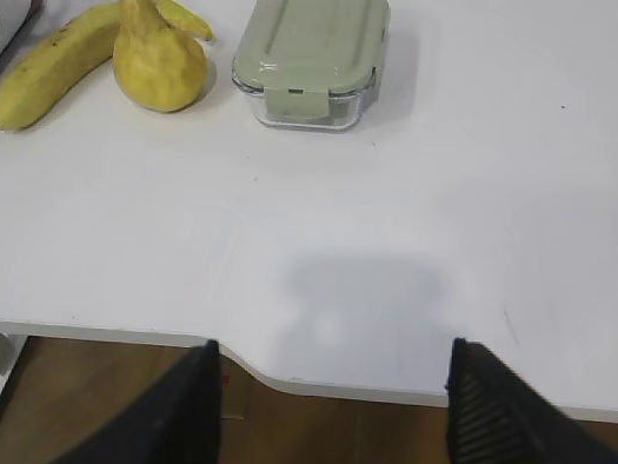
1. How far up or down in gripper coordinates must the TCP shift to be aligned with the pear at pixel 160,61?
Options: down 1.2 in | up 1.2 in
up 1.2 in
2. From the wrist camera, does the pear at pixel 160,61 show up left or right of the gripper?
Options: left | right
left
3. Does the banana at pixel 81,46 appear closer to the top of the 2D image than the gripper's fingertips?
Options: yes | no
yes
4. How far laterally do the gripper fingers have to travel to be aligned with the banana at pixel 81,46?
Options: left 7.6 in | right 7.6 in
left 7.6 in
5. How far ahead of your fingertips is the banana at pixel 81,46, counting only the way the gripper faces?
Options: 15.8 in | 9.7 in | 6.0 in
15.8 in
